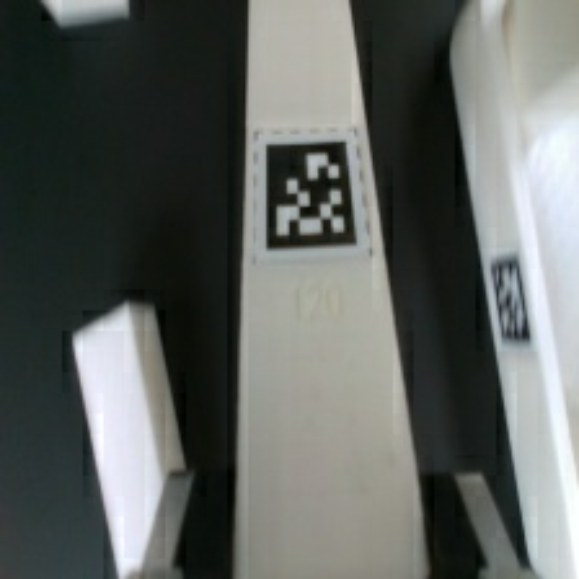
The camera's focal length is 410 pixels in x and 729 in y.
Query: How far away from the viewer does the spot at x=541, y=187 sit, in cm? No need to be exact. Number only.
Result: 18
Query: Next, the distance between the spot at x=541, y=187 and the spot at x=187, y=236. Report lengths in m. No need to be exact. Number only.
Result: 0.15
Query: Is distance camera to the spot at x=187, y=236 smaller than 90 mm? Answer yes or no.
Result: no
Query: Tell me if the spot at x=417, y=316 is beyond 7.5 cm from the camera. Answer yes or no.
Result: yes
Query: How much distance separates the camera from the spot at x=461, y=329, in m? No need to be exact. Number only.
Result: 0.18
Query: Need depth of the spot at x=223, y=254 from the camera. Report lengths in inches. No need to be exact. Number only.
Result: 7
